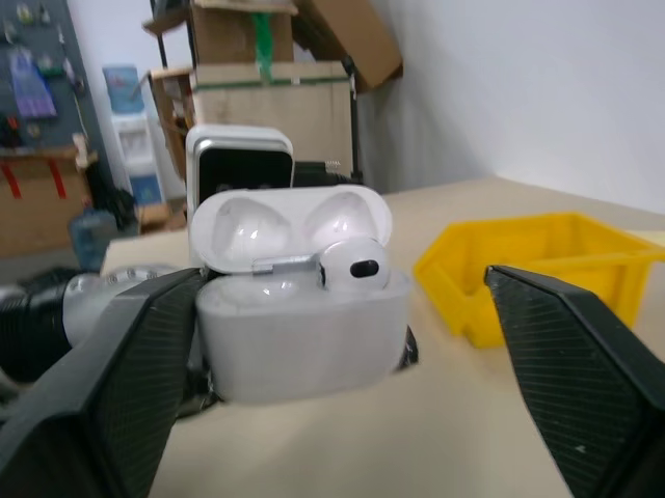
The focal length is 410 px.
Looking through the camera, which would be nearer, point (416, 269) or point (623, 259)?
point (623, 259)

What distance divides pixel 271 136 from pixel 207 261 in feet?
0.307

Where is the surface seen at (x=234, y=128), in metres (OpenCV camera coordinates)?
(-0.041, -0.053, 0.179)

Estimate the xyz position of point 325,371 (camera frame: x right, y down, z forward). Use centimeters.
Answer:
(0.0, 2.8, 9.4)

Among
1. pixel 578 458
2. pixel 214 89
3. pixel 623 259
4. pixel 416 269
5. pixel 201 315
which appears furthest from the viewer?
pixel 214 89

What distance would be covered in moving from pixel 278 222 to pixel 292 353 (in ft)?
0.119

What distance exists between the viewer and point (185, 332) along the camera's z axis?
0.087 m

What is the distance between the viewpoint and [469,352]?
357mm

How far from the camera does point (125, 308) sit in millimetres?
71

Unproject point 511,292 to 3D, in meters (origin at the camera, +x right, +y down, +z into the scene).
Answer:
(0.042, 0.010, 0.092)

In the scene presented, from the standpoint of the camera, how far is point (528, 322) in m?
0.085

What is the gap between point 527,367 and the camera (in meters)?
0.085

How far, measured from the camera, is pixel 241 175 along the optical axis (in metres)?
0.182

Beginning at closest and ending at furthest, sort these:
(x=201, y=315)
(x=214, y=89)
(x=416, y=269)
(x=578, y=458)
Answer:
(x=578, y=458)
(x=201, y=315)
(x=416, y=269)
(x=214, y=89)

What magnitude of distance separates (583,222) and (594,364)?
43.1cm

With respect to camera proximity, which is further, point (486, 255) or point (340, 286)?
point (486, 255)

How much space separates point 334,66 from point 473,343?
82.9 cm

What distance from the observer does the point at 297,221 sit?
0.111 metres

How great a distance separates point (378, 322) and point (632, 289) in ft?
1.165

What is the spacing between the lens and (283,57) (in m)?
0.957

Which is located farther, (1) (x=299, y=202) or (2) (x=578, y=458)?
(1) (x=299, y=202)

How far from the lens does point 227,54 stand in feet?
3.045
